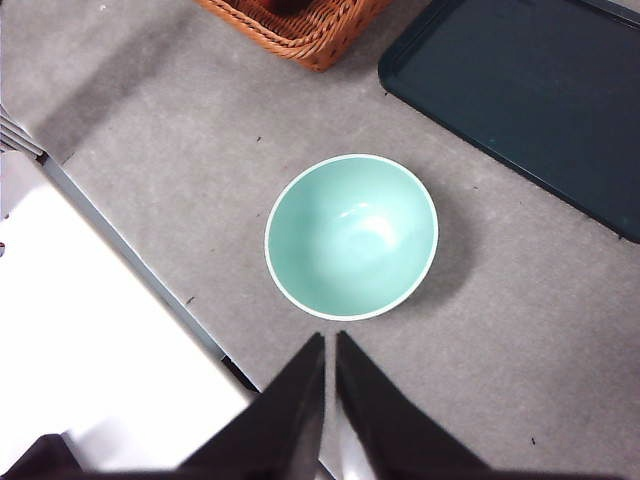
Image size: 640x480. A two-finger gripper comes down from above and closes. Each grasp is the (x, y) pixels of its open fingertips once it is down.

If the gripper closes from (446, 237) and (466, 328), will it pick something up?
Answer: No

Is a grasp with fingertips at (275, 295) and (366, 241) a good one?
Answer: Yes

